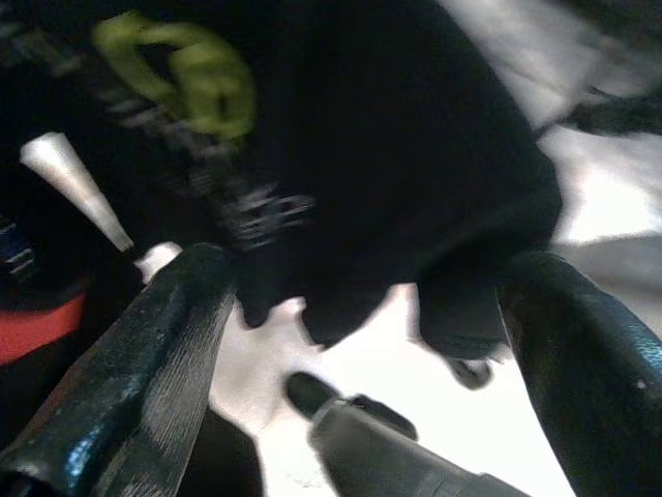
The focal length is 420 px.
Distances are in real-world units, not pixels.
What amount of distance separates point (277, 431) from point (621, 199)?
2.846ft

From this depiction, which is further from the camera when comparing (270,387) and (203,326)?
(270,387)

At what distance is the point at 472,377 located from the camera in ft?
2.468

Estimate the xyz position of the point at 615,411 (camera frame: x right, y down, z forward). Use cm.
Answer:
(4.2, 2.4, 6.1)

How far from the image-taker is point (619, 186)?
0.917 metres

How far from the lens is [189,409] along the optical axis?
7.1 centimetres

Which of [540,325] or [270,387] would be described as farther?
[270,387]

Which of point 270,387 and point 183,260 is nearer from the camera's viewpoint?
point 183,260

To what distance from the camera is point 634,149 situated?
93.7 cm

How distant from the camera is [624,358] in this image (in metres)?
0.062

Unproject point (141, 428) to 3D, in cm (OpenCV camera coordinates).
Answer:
(-2.6, 2.4, 5.6)

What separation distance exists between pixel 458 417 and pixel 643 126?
745 millimetres

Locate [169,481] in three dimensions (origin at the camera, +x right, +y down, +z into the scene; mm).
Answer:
(-27, 38, 68)

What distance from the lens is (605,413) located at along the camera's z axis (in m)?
0.063

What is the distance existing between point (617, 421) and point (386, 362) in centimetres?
69.8

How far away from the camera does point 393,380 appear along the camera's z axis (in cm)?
72.9

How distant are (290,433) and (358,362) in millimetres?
162

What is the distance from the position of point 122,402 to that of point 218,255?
0.140ft

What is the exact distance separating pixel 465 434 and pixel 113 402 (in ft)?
2.563

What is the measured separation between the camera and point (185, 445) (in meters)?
0.072

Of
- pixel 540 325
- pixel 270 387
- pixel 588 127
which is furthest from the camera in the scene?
pixel 588 127

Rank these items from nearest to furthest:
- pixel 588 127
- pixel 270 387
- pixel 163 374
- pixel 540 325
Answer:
1. pixel 163 374
2. pixel 540 325
3. pixel 270 387
4. pixel 588 127

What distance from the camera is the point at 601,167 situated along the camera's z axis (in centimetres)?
93.6
